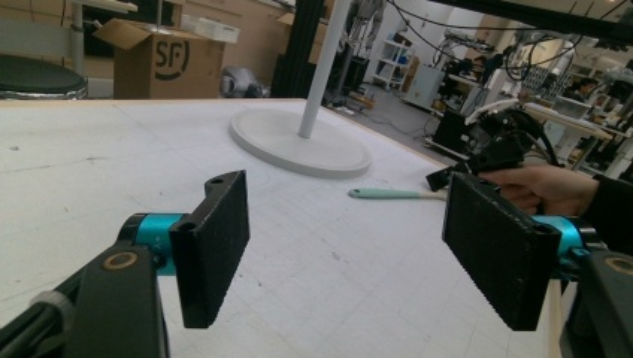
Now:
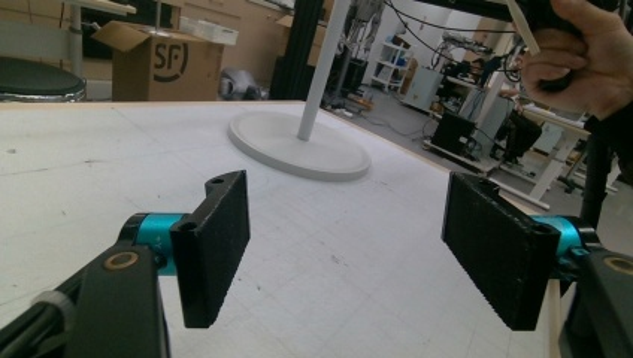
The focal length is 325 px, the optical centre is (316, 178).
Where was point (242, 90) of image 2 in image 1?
[243, 88]
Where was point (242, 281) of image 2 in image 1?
[243, 277]
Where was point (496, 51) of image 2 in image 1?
[498, 48]
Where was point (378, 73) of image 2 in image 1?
[379, 71]
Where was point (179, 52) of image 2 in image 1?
[181, 50]
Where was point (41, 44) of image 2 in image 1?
[42, 42]
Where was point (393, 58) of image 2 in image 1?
[394, 56]
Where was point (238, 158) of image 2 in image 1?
[239, 156]
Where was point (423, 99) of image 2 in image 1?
[424, 97]
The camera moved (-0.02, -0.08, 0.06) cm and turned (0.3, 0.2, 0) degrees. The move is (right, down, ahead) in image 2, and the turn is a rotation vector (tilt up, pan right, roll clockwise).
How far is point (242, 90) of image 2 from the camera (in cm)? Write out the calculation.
Same point in image 1: (243, 88)
Lens distortion: small
With the camera's turn undone = (243, 88) rotated by (-0.3, -0.2, 0) degrees = (242, 90)
Shift in x = 242 - 242 = 0 px, too small to triangulate
Estimated depth ≈ 244.7 cm
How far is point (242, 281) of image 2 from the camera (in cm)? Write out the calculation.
Same point in image 1: (243, 277)
Lens distortion: small
With the camera's turn undone = (243, 277) rotated by (-0.3, -0.2, 0) degrees = (242, 279)
Shift in y = 279 - 281 = -2 px, too small to triangulate
Estimated depth ≈ 21.7 cm
